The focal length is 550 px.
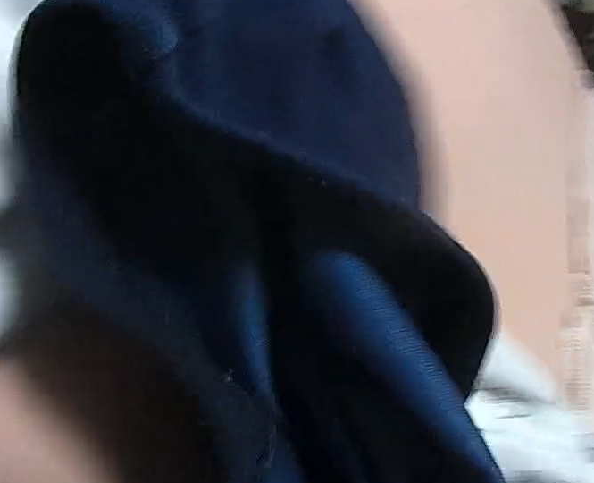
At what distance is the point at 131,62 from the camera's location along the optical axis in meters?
0.106

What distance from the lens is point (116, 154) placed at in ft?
0.362

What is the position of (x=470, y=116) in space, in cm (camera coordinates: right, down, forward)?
(10.9, -8.4, 34.5)

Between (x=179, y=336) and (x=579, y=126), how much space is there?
72.4cm

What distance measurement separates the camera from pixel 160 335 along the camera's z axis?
10.4 centimetres

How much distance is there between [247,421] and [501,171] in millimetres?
325

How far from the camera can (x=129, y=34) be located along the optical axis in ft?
0.343

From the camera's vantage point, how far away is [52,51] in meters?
0.107

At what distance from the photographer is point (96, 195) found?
0.111 meters

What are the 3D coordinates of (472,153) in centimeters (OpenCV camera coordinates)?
(10.7, -5.7, 33.3)

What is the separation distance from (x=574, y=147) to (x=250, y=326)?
652mm

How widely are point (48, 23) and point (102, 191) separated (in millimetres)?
40

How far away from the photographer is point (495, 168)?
14.19 inches

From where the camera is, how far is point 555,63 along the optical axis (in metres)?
0.696

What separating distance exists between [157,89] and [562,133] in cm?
61.2

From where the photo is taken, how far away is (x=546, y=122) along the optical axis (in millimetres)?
536

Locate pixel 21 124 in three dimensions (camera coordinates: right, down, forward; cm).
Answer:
(-6.1, -2.7, 11.0)
